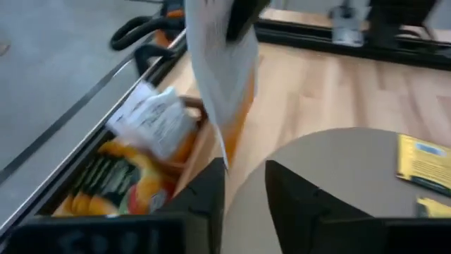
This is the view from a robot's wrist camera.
the white packet seen at (160, 122) - width: 6.5 cm
depth of the white packet seen at (160, 122): 24.3 cm
